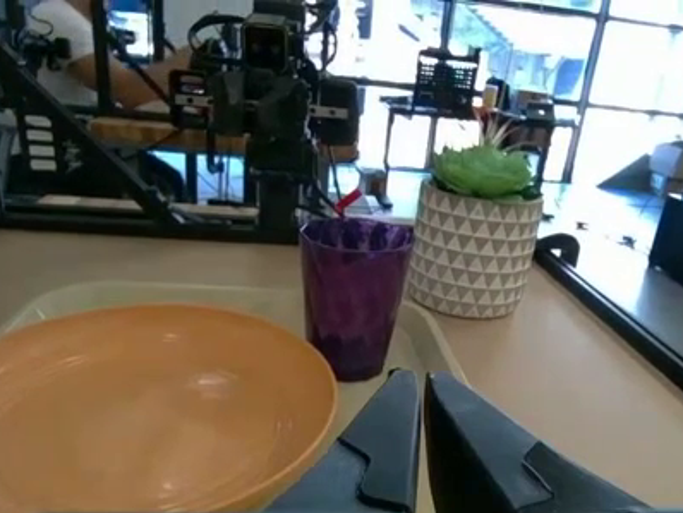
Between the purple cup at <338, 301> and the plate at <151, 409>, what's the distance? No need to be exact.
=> 16 centimeters
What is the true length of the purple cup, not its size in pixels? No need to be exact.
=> 13 centimeters
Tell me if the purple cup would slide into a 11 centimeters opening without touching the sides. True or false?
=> True
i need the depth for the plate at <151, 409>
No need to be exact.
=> 40 centimeters
